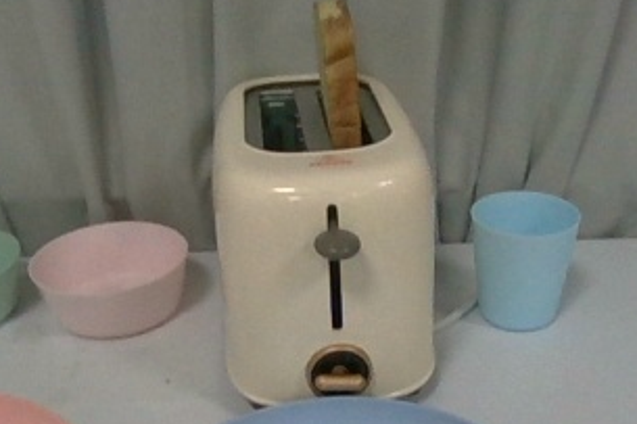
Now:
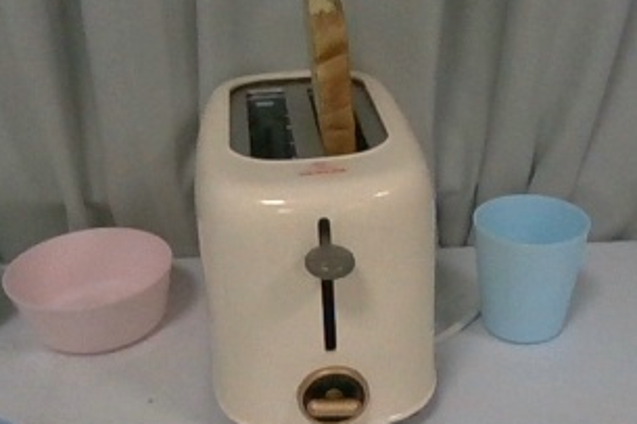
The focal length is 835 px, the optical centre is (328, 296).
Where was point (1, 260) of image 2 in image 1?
[24, 251]
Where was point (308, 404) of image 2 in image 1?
[315, 379]
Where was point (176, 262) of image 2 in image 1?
[191, 254]
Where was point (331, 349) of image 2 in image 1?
[337, 328]
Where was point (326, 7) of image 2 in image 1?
[335, 13]
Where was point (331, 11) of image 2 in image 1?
[339, 17]
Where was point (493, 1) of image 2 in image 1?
[491, 9]
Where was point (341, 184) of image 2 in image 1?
[348, 174]
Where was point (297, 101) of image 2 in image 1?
[307, 102]
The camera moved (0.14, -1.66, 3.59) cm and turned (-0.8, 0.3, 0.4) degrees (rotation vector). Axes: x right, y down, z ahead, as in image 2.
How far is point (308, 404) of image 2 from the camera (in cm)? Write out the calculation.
In image 1: (315, 379)
Lens distortion: small
With the camera's turn undone = (315, 379) rotated by (0.8, -0.3, -0.4) degrees = (311, 367)
Parallax in y = 367 − 404 = -37 px
Pixels from centre = 367 − 296 = 71 px
Depth = (focal length × move down − pixels from centre × move ahead) ÷ parallax = (835 × (-1.66) − 71 × 3.59) ÷ (-37) = (-1386.1 − 254.89) ÷ (-37) = -1640.99 ÷ (-37) = 44.4 cm
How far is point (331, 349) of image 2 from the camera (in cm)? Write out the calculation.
In image 1: (337, 328)
Lens distortion: small
With the camera's turn undone = (337, 328) rotated by (0.8, -0.3, -0.4) degrees = (333, 316)
Parallax in y = 316 − 349 = -33 px
Pixels from centre = 316 − 296 = 20 px
Depth = (focal length × move down − pixels from centre × move ahead) ÷ parallax = (835 × (-1.66) − 20 × 3.59) ÷ (-33) = (-1386.1 − 71.8) ÷ (-33) = -1457.9 ÷ (-33) = 44.2 cm
